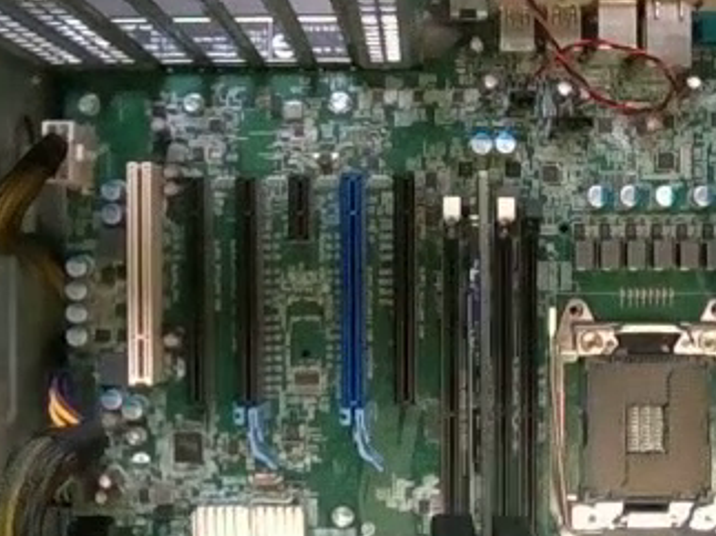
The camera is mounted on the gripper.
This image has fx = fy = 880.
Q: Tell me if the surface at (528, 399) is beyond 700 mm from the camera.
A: nope
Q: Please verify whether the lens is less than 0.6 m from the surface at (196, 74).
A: yep
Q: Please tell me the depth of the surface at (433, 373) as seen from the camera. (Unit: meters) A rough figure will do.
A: Approximately 0.35 m.
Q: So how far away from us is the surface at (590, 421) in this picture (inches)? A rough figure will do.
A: Roughly 13 in.
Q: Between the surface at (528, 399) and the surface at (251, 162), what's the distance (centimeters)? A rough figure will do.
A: I'd say 15 cm.
